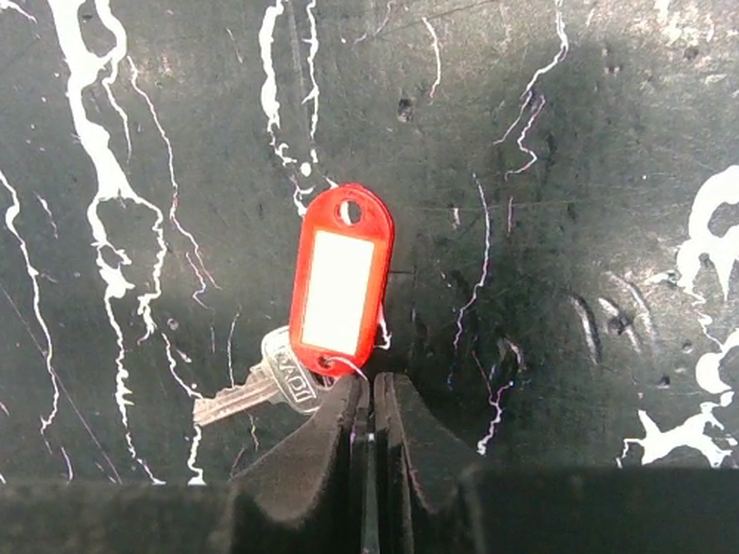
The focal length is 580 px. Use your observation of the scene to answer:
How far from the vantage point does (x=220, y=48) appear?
0.455ft

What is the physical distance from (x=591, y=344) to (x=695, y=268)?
28 mm

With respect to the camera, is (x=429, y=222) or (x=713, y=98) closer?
(x=713, y=98)

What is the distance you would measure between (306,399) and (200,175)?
6.6 centimetres

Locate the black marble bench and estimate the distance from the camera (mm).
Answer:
[652, 172], 119 mm

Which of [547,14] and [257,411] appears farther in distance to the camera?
[257,411]

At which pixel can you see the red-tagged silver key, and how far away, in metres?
[339,287], 0.142 metres

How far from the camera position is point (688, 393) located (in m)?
0.13

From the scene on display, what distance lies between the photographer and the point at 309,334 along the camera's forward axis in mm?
148

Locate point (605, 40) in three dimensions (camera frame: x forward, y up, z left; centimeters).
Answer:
(11.5, 4.7, -4.7)

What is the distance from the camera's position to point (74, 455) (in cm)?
19.4

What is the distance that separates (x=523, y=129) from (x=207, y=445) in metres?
0.13

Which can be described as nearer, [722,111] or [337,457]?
[337,457]

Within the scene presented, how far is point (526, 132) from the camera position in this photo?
0.12 m

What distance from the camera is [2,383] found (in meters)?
0.19

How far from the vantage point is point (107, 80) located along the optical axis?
0.492 ft

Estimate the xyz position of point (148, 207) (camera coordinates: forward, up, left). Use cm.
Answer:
(15.7, 1.8, 5.9)

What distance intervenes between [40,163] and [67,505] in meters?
0.16

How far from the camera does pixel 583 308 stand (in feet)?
0.43
